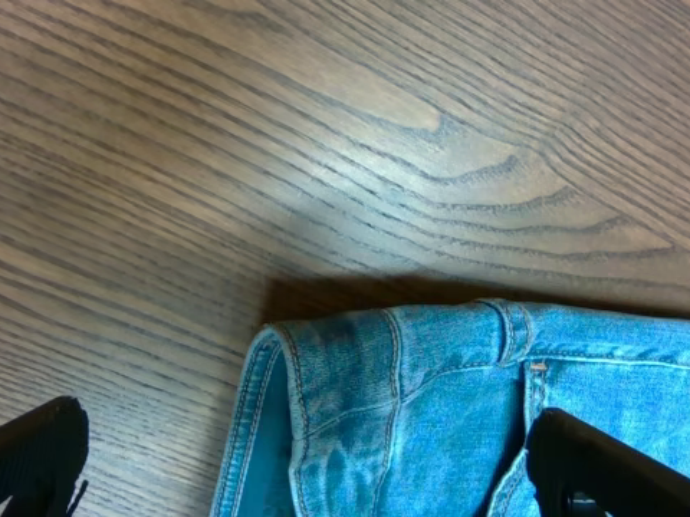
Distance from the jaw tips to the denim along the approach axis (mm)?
68 mm or so.
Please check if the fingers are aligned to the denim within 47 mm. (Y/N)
N
